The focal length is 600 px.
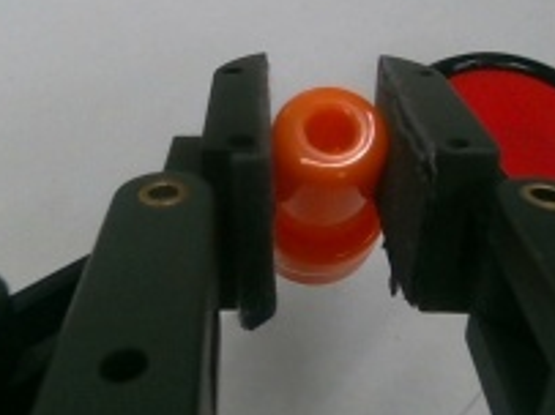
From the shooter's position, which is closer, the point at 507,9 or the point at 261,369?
the point at 261,369

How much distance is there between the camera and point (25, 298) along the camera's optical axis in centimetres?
7.4

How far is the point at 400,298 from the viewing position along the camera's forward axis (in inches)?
5.77

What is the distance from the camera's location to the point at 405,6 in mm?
197

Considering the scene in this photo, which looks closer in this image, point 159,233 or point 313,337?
point 159,233

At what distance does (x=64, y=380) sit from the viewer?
52 millimetres

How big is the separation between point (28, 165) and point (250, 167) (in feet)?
0.315

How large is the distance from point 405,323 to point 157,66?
0.101 m

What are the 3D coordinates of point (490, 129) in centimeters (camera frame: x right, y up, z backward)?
(5.8, 2.1, -16.0)

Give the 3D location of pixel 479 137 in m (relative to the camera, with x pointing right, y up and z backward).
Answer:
(0.029, 0.010, -0.085)

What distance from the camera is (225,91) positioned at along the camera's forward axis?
0.098m

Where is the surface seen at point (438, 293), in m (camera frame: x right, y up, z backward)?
(0.024, -0.013, -0.090)

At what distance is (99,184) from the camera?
154 millimetres

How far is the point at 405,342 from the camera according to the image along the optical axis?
142 millimetres

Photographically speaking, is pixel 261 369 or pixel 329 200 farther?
pixel 261 369

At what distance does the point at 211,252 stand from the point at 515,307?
0.040 metres

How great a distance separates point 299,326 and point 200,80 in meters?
0.078

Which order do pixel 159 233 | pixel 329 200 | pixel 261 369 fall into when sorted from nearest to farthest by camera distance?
pixel 159 233, pixel 329 200, pixel 261 369

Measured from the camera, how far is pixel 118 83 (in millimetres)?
171

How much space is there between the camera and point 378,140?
10.1 cm

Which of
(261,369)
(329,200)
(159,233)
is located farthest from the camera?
(261,369)

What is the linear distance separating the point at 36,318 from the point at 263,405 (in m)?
0.070
